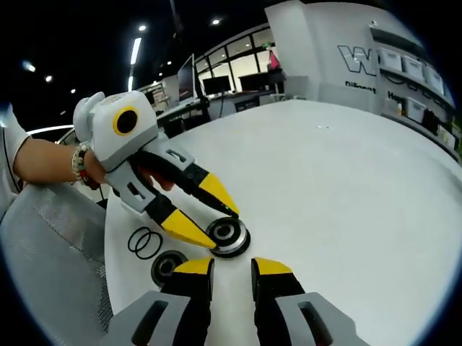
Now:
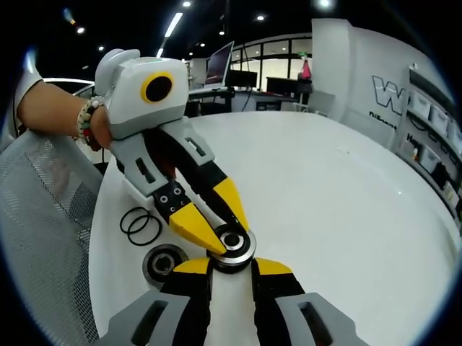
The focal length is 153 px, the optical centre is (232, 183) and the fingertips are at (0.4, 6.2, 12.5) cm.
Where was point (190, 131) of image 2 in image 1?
[168, 144]
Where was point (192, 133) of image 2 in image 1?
[171, 145]
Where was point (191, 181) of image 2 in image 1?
[182, 185]
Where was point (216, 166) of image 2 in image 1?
[198, 166]
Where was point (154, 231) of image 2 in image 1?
[156, 244]
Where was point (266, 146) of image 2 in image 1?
[246, 144]
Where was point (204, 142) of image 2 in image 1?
[183, 150]
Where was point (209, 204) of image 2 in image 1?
[201, 200]
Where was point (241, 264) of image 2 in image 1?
[234, 251]
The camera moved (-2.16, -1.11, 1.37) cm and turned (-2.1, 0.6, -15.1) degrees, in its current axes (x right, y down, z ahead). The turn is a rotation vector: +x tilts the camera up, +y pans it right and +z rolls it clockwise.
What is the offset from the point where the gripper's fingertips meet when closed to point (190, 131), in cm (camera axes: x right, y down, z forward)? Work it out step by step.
Match in image 1: (168, 144)
Lens distortion: too large to triangulate
Depth ≈ 13.4 cm
Right of the camera ≈ -4.0 cm
Down from the camera ≈ -4.9 cm
From the fingertips = (right, down, depth) - fingertips = (-4.0, -4.9, 13.4) - (0.4, 6.2, 12.5) = (-4.4, -11.1, 0.9) cm
Between the fingers? no
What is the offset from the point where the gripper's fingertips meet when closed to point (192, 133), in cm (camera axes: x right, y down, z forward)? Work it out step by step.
Match in image 1: (171, 145)
Lens distortion: too large to triangulate
Depth ≈ 13.5 cm
Right of the camera ≈ -3.8 cm
Down from the camera ≈ -4.7 cm
From the fingertips = (right, down, depth) - fingertips = (-3.8, -4.7, 13.5) - (0.4, 6.2, 12.5) = (-4.2, -10.9, 1.0) cm
Between the fingers? no
